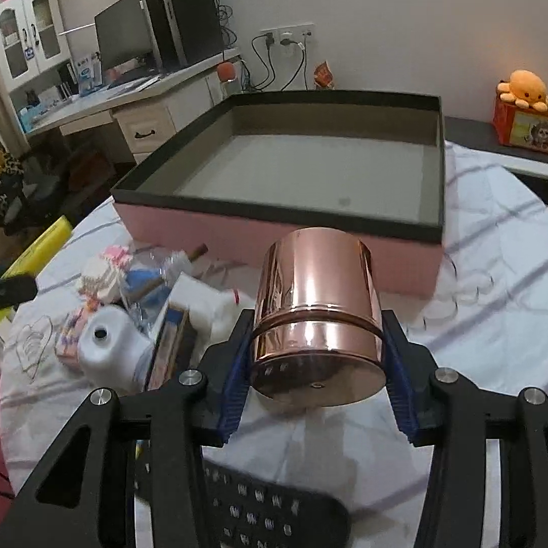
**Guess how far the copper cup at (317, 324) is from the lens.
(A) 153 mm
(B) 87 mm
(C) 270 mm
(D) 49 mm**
(B) 87 mm

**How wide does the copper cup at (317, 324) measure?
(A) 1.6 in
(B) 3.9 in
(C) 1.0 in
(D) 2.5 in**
(A) 1.6 in

